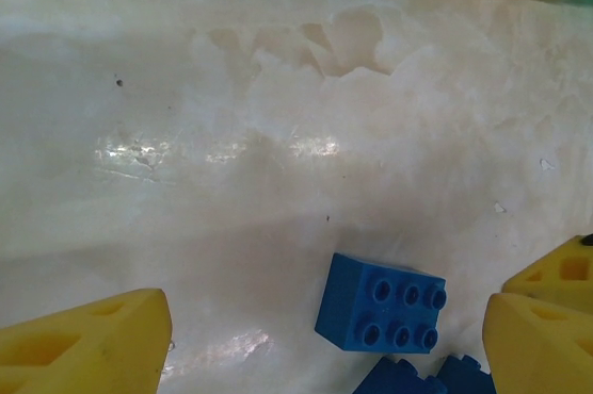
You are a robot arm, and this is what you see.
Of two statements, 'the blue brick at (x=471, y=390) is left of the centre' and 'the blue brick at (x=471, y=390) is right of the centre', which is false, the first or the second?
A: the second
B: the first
B
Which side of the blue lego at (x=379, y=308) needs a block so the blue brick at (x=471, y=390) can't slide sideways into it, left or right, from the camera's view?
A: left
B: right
B
